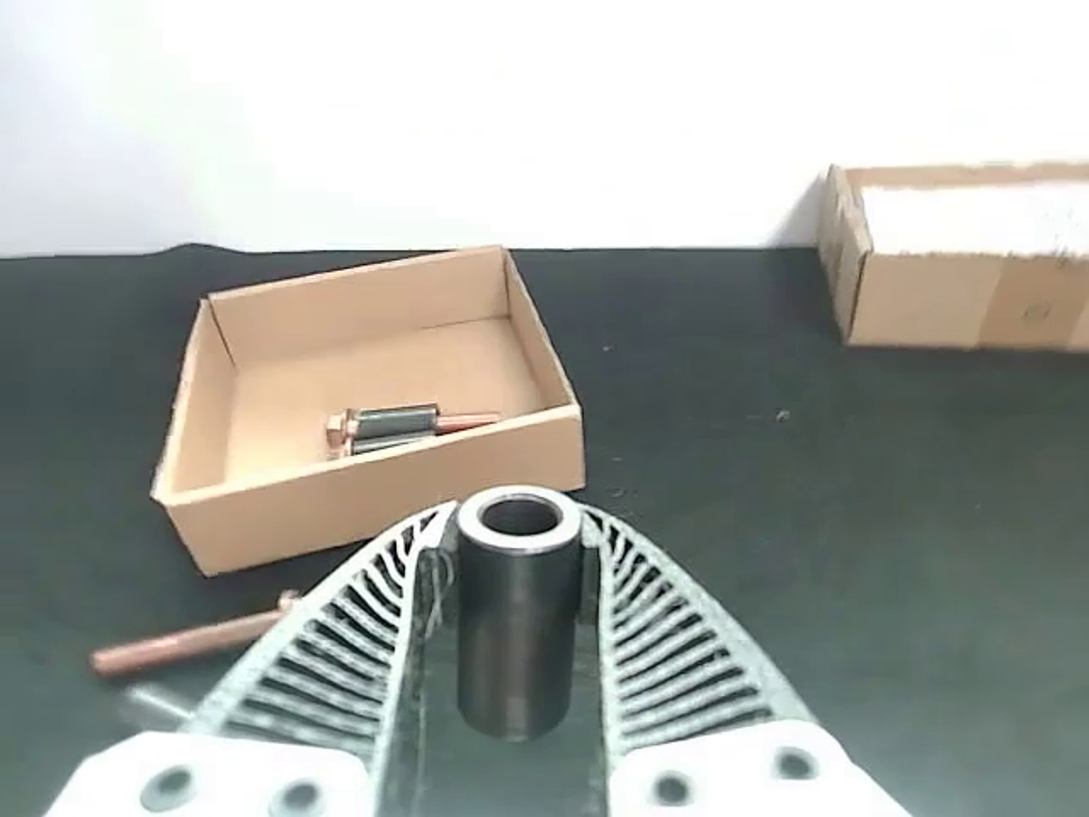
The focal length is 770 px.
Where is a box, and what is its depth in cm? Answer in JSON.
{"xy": [444, 331], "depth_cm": 41.8}
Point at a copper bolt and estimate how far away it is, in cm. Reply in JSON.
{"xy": [123, 659], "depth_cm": 26.1}
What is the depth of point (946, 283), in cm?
36.0
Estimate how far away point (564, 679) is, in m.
0.130
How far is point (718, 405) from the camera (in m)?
0.357
